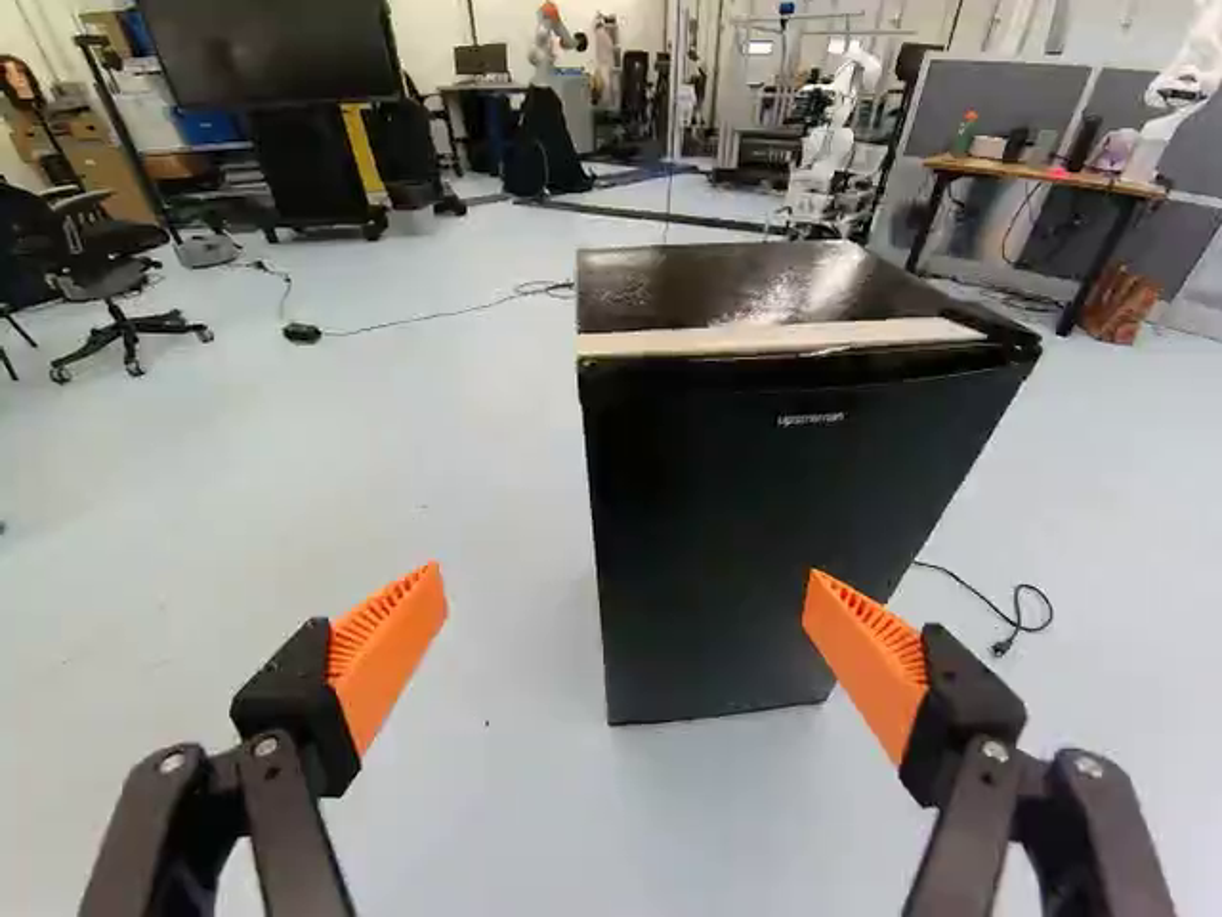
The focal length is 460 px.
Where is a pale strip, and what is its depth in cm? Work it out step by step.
Pixel: (781, 339)
Edges: (577, 348), (966, 327)
Apparent size = √((966 − 577)² + (348 − 327)²) = 390 px
True size ≈ 42.2 cm
Distance = focal length × true size / apparent size = 460 × 42.2 / 390 = 49.8 cm
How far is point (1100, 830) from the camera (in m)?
0.084
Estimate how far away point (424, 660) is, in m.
1.006
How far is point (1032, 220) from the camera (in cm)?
257.9
